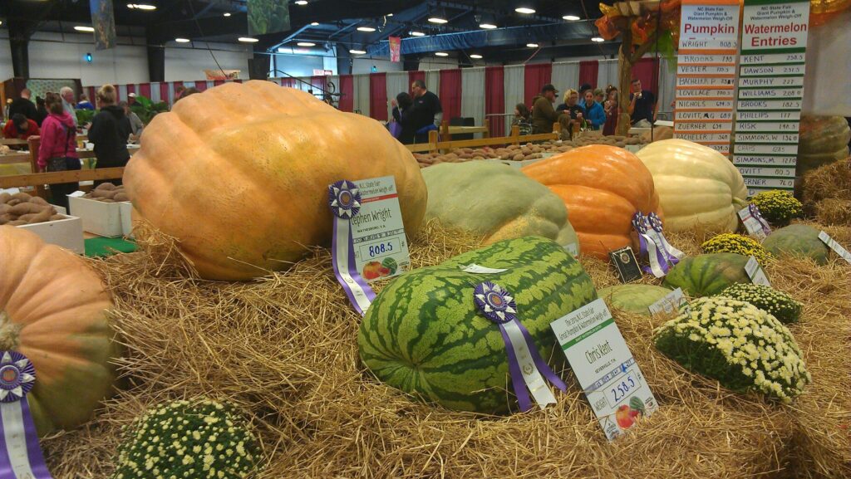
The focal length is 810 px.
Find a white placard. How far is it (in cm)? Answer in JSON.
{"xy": [604, 367], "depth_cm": 246.5}
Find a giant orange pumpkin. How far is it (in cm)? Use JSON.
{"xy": [259, 175], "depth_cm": 273.0}
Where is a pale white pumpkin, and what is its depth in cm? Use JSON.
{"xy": [695, 185], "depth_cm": 492.5}
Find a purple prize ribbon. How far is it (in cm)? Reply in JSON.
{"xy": [343, 244], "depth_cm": 280.7}
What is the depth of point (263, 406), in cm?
240.6
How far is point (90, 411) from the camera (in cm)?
246.5
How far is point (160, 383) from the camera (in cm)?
244.8
